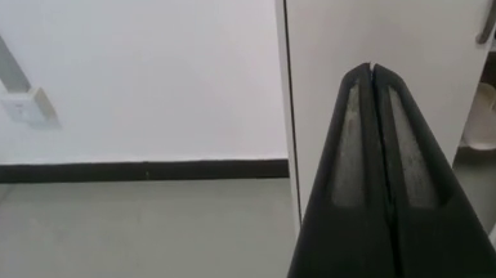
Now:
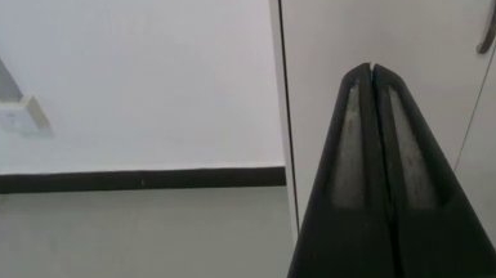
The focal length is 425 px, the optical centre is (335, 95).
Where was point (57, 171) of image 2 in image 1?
[63, 162]
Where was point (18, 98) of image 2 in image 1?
[26, 89]
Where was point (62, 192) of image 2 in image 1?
[68, 183]
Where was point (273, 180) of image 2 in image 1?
[276, 172]
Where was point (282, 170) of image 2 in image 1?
[285, 162]
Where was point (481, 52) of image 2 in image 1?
[480, 42]
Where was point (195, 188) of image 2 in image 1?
[198, 180]
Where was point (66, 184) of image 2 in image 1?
[72, 175]
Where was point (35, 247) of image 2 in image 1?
[41, 236]
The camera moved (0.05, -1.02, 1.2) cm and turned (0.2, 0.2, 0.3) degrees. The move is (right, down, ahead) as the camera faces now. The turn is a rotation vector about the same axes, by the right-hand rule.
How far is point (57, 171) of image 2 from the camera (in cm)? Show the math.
In image 1: (63, 162)
Lens distortion: small
Without the rotation = (63, 162) rotated by (-0.2, -0.2, -0.3) degrees = (61, 165)
Disparity in y = 165 − 171 = -6 px, too small to triangulate
Depth by eye ≈ 91.4 cm
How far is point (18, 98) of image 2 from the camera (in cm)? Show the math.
In image 1: (26, 89)
Lens distortion: small
Without the rotation = (26, 89) rotated by (-0.2, -0.2, -0.3) degrees = (24, 92)
Disparity in x = 24 − 18 = 6 px, too small to triangulate
Depth by eye ≈ 77.1 cm
